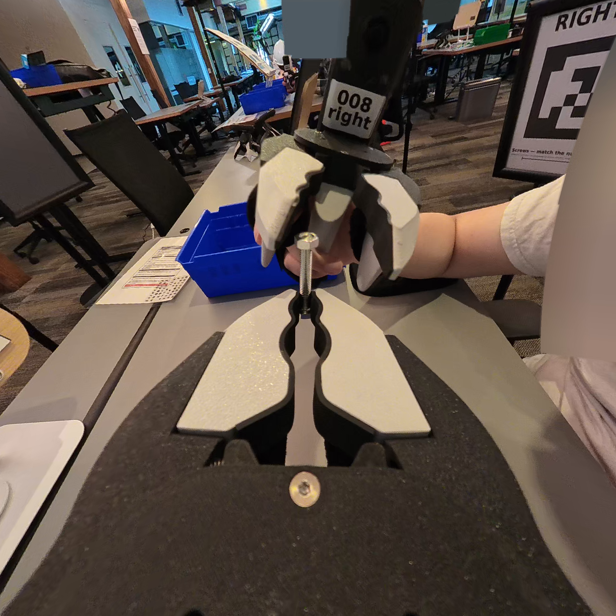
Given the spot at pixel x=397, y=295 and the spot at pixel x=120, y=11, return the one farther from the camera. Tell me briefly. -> The spot at pixel x=120, y=11.
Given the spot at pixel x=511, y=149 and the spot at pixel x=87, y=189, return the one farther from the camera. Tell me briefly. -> The spot at pixel x=87, y=189.
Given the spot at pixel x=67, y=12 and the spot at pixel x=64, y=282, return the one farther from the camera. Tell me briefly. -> The spot at pixel x=67, y=12.
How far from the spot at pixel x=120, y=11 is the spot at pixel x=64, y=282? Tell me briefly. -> Estimated: 495.7 cm.
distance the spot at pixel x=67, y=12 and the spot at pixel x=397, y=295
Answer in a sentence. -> They're about 813.6 cm apart.
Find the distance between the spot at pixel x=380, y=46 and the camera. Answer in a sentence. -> The spot at pixel x=380, y=46 sits about 15.3 cm away.
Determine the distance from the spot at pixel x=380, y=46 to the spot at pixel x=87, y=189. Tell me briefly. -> Approximately 95.5 cm.
